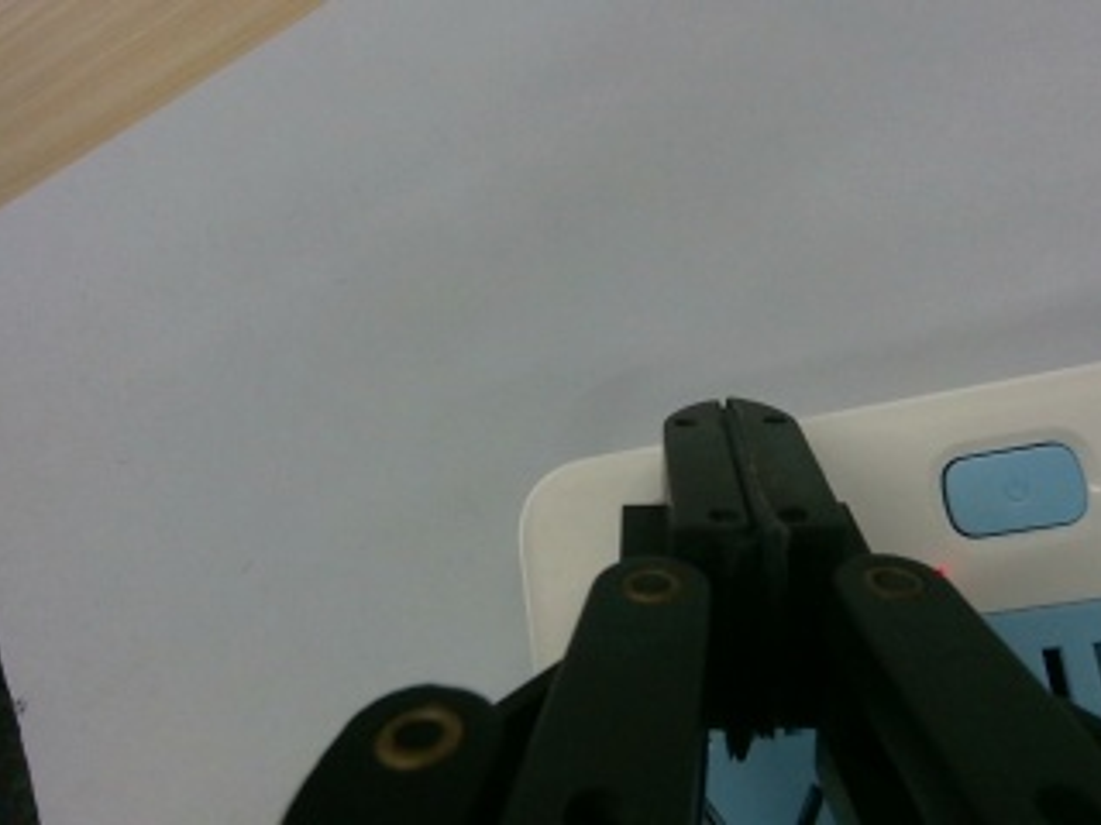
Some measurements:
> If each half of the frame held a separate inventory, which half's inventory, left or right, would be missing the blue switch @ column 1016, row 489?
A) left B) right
A
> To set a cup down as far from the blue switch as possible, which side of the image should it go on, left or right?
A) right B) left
B
